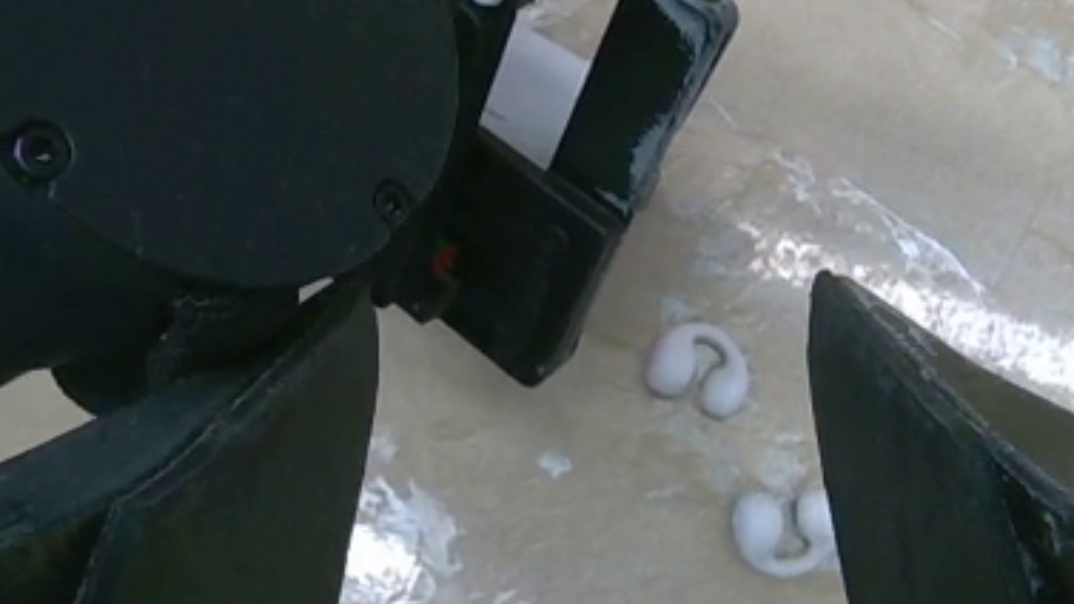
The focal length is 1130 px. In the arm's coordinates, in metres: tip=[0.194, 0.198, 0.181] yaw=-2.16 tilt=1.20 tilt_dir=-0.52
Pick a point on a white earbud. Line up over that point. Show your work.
White earbud: pixel (682, 349)
Going straight down, the gripper lands at: (700, 420)
Gap right in the picture ≈ -0.003 m
Gap up in the picture ≈ 0.017 m
Picture right, in the arm's axes = (cos(yaw), sin(yaw)) = (cos(-2.16), sin(-2.16)) = (-0.556, -0.831)
Picture up, in the arm's axes = (-sin(yaw), cos(yaw)) = (0.831, -0.556)
Move = gap right · picture right + gap up · picture up = -0.003 · (-0.556, -0.831) + 0.017 · (0.831, -0.556) = (0.016, -0.007) m
Goal = tip + move = (0.194, 0.198) + (0.016, -0.007) = (0.210, 0.191) m
Distance to move = √(0.016² + (-0.007)²) = 0.017 m
Already lined up (within 0.02 m)? 0.017 < 0.02, so yes
